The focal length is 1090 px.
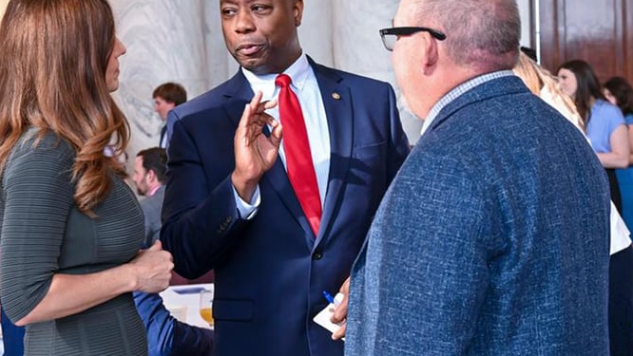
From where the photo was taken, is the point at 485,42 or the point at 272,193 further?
the point at 272,193

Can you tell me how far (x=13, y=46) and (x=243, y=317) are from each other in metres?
0.78

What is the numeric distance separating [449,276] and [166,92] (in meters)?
5.66

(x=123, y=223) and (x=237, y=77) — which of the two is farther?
(x=237, y=77)

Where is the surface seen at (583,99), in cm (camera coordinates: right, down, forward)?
(169, -50, 699)

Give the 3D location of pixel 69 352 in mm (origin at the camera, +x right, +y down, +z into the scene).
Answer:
(-495, 351, 2187)

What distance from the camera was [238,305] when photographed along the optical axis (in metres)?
2.47

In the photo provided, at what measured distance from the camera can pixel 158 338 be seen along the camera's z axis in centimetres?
337

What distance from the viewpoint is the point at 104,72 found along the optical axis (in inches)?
88.7

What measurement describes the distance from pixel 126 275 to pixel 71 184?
8.8 inches

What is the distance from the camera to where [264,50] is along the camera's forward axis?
8.38 feet

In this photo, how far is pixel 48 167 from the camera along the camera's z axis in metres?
2.10

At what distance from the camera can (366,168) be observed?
2.54 metres

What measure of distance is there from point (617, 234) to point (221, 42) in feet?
14.8

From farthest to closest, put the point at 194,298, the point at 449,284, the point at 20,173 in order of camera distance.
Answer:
the point at 194,298 → the point at 20,173 → the point at 449,284

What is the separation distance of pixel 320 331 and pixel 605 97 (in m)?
5.41

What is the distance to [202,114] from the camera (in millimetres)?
2550

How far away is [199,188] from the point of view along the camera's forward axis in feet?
8.26

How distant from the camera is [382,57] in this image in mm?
7157

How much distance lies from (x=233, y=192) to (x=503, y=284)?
916 mm

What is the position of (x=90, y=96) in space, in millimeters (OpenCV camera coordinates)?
(-460, -166, 2220)

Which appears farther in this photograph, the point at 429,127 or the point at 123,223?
the point at 123,223

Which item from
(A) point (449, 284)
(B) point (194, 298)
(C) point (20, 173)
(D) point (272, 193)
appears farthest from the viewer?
(B) point (194, 298)
